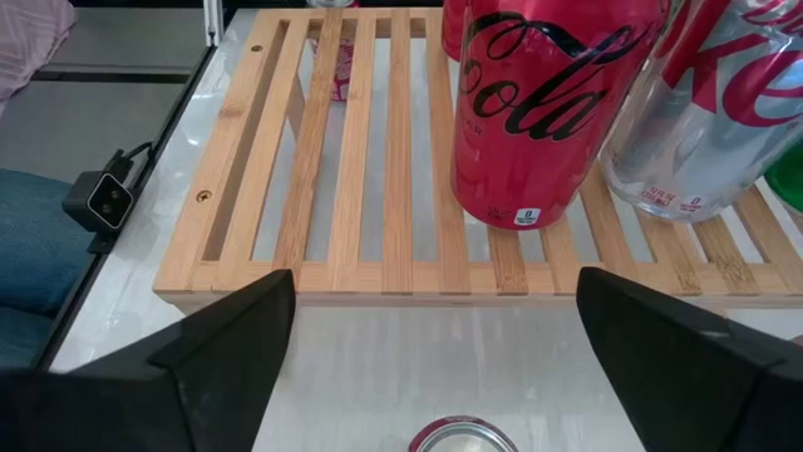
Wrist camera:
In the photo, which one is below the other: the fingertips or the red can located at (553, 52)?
the fingertips
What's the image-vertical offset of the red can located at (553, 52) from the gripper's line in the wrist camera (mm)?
up 62 mm
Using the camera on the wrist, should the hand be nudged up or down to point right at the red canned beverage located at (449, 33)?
up
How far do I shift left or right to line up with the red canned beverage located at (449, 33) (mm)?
right 22 mm
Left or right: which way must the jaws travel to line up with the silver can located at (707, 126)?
right
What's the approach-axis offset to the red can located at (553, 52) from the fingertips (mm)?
38 mm
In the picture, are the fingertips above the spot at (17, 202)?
no
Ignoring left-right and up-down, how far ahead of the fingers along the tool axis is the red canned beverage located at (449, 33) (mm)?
204 mm
